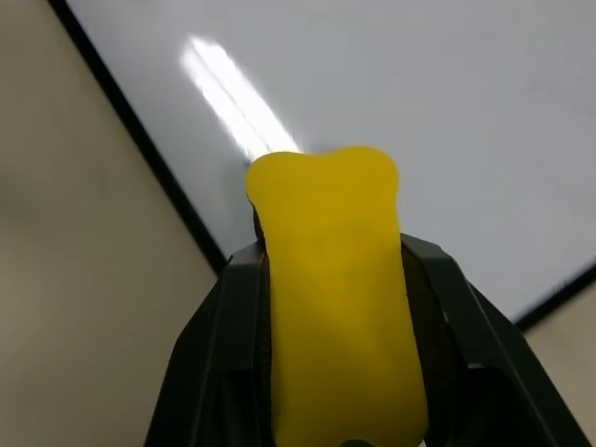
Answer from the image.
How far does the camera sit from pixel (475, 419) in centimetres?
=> 6.4
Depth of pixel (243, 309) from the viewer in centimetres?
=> 6.9
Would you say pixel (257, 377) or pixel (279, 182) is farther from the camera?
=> pixel (279, 182)
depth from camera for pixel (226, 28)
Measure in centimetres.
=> 11.8
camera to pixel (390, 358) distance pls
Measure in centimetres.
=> 7.6
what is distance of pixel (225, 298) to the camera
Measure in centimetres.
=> 7.2
